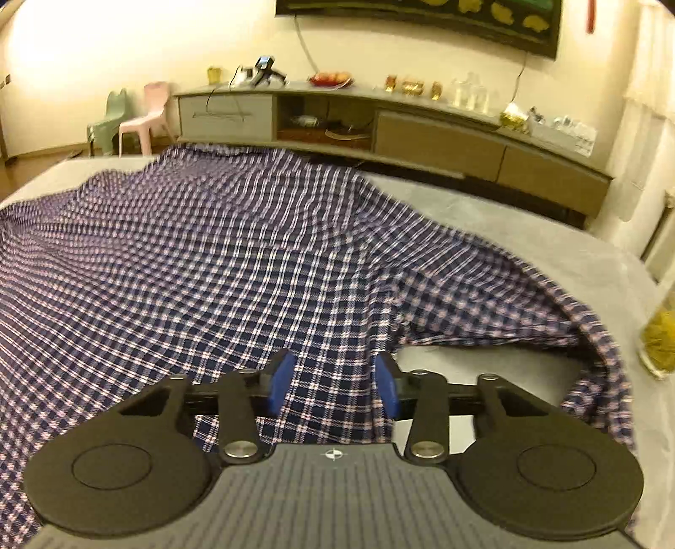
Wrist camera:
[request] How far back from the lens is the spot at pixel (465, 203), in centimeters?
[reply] 41.6
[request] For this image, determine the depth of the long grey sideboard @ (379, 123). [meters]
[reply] 1.261
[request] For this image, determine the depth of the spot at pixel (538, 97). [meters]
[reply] 1.189
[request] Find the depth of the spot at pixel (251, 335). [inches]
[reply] 9.0
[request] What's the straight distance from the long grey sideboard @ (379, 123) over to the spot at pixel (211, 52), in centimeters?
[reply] 125.4
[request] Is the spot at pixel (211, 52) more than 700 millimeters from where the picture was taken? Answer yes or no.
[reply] Yes
